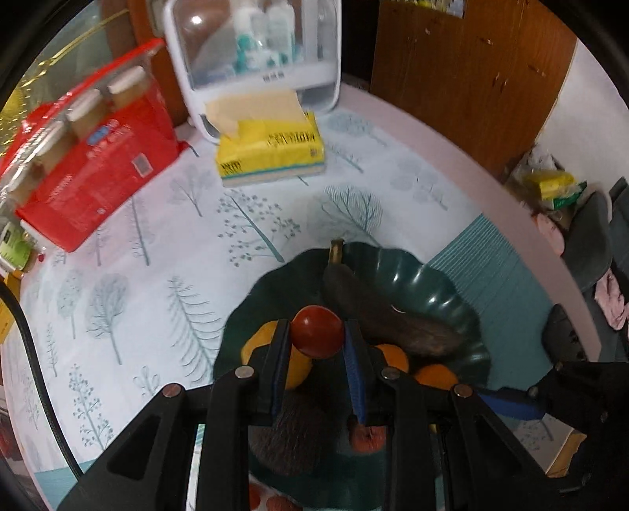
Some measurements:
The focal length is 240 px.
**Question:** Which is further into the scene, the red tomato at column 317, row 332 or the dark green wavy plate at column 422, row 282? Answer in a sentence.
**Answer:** Of the pair the red tomato at column 317, row 332 and the dark green wavy plate at column 422, row 282, the one farther out is the dark green wavy plate.

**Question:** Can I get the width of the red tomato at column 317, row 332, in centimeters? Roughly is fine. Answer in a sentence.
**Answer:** The red tomato at column 317, row 332 is approximately 3 centimeters in width.

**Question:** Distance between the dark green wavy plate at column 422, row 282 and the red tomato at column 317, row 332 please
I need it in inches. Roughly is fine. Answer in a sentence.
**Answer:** The actual distance between the dark green wavy plate at column 422, row 282 and the red tomato at column 317, row 332 is close to 6 inches.

